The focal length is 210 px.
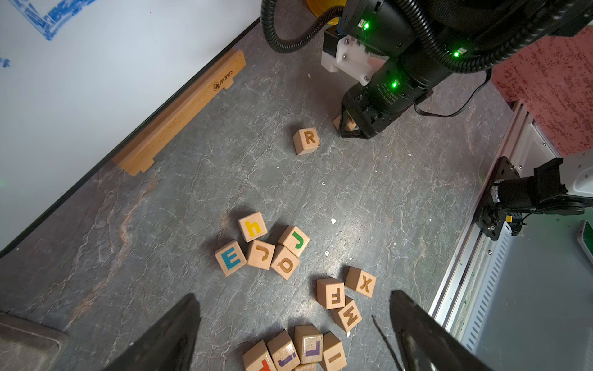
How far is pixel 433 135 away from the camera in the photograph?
457 millimetres

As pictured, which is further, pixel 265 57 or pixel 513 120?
pixel 513 120

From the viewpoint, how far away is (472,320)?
408 mm

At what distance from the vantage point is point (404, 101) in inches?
9.46

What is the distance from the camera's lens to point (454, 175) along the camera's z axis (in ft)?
1.512

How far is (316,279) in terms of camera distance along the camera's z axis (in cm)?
31.8

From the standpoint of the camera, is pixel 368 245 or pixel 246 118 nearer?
pixel 246 118

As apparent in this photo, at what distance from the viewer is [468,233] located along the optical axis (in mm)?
446

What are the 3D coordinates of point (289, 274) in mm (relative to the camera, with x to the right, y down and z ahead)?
(-10, 109, 275)

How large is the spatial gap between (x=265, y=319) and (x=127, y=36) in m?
0.325

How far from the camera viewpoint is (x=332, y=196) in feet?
1.148

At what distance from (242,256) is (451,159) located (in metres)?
0.480

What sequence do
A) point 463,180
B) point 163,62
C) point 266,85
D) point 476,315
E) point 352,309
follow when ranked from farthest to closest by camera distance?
point 463,180 → point 476,315 → point 266,85 → point 352,309 → point 163,62

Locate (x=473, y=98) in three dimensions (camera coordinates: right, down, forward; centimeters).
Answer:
(44.2, -20.5, 52.6)

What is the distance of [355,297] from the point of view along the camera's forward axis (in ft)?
1.099

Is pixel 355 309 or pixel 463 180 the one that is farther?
pixel 463 180

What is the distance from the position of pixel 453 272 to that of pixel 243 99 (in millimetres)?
493

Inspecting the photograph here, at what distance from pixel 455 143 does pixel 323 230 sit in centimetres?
38.3

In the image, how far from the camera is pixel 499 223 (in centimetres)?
46.2

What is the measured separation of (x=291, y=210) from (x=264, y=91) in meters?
0.183

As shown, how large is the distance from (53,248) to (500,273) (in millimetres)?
750

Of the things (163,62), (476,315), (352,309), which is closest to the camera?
(163,62)

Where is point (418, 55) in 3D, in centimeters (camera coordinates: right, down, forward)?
(11.6, -11.6, 19.9)
